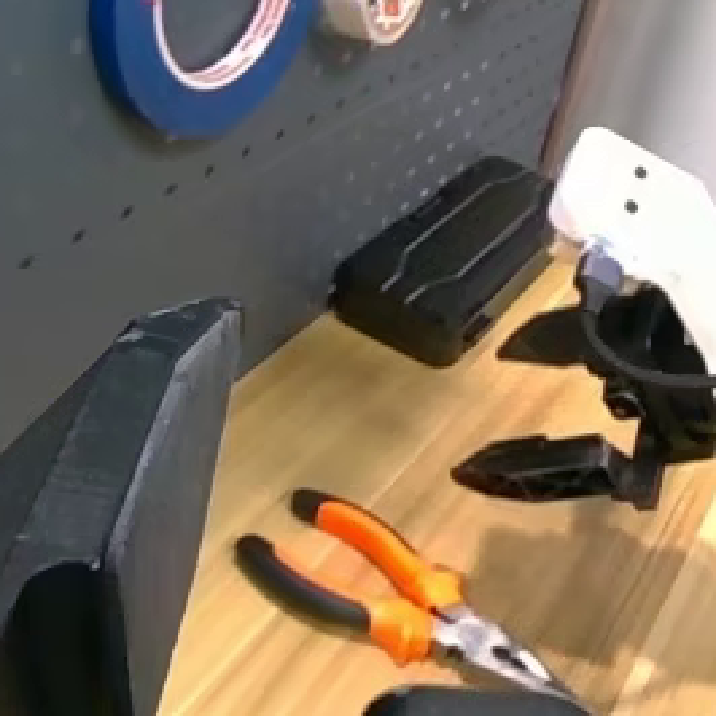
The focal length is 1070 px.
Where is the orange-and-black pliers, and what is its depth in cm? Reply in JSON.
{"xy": [429, 623], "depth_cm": 43.2}
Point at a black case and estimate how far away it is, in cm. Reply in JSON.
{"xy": [434, 278], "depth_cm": 57.3}
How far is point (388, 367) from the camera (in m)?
0.56
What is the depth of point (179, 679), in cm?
40.2
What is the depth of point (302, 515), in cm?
47.2
